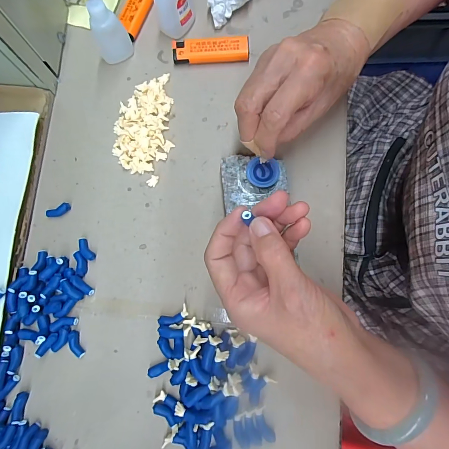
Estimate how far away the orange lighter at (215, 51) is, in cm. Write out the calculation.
Edge pixels: (172, 53), (249, 48)
Real size: about 8.2 cm
Size in the image = sqrt((249 - 172)^2 + (53 - 48)^2) = 77 px
Focal length: about 300 px
Depth = focal length * real size / size in the image = 300 * 8.2 / 77 = 31.9 cm
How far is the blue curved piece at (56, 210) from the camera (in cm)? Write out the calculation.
Edge pixels: (46, 216), (71, 205)
Real size: about 2.7 cm
Size in the image = sqrt((71 - 46)^2 + (216 - 205)^2) = 27 px
Depth = focal length * real size / size in the image = 300 * 2.7 / 27 = 30.0 cm
